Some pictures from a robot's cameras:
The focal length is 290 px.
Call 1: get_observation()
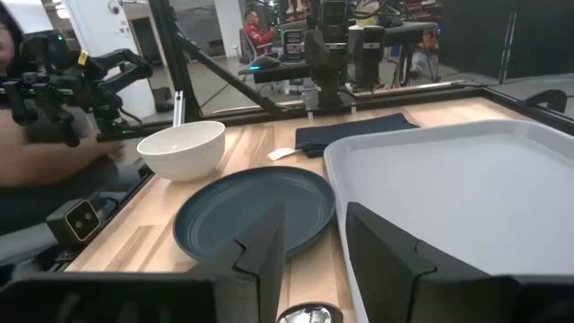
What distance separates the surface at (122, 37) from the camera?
It's 3.820 m away.
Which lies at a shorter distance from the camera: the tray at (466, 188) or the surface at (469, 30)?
The tray at (466, 188), by the look of it.
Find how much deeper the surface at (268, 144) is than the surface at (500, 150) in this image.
Approximately 0.157 m.
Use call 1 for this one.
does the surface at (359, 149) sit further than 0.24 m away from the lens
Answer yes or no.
Yes
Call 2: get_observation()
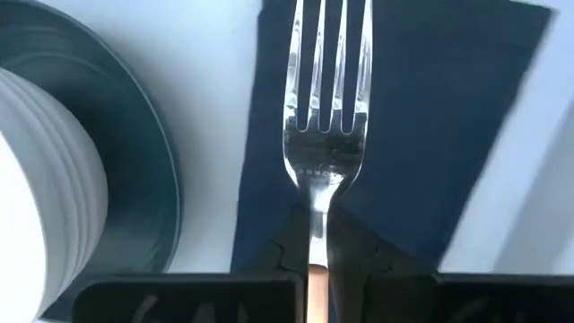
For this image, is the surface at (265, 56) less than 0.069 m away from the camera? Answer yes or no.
No
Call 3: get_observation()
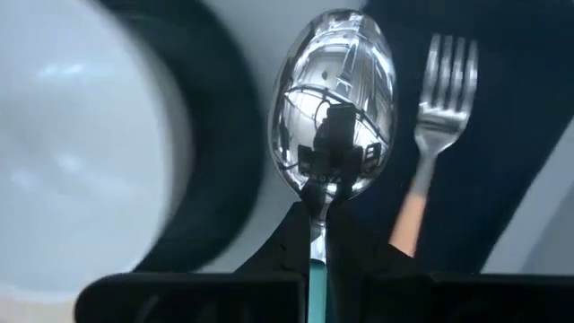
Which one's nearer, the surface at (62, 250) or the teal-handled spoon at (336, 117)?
The teal-handled spoon at (336, 117) is the nearer one.
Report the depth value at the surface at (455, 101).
Maybe 0.161 m.
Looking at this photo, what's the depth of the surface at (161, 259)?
Approximately 0.213 m.
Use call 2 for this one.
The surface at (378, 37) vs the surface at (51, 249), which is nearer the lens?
The surface at (51, 249), by the look of it.
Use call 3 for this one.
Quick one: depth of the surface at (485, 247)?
Estimated at 0.180 m.
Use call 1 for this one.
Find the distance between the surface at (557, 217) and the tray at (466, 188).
It's about 0.092 m.
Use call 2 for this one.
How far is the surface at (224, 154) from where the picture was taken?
The depth is 0.178 m.
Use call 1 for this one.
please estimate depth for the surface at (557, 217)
Depth: 0.313 m.
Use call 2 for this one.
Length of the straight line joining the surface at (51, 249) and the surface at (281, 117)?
About 0.120 m, straight-line.
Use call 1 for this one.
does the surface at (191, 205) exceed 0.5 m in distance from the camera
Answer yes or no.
No
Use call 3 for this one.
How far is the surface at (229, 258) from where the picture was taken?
Roughly 0.210 m.
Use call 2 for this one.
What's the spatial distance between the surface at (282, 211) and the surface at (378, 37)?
About 0.108 m.
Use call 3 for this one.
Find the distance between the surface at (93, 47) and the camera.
It's about 0.115 m away.
